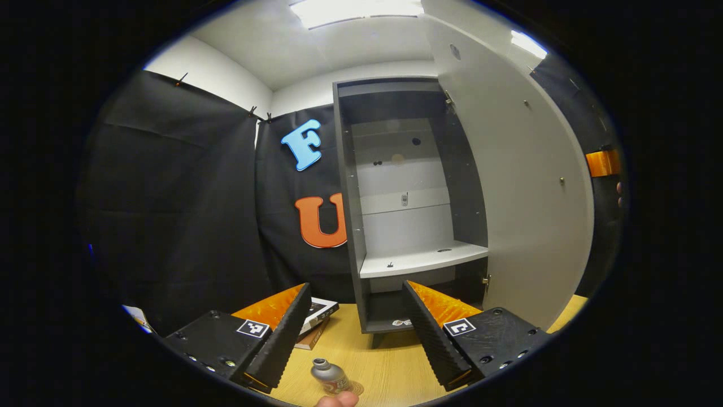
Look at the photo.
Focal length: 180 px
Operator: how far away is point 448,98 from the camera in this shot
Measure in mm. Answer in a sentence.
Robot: Measured from the camera, point 448,98 is 426mm away.
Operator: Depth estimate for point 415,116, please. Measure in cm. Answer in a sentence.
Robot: Measured from the camera, point 415,116 is 63.3cm away.
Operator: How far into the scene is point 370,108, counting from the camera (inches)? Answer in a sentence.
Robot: The z-distance from the camera to point 370,108 is 22.1in.
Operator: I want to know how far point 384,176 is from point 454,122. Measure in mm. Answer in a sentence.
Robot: Measured in 3D, the distance from point 384,176 to point 454,122 is 338mm.
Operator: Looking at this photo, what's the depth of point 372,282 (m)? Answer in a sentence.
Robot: Measured from the camera, point 372,282 is 0.600m away.
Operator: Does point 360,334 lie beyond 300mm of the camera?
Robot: yep
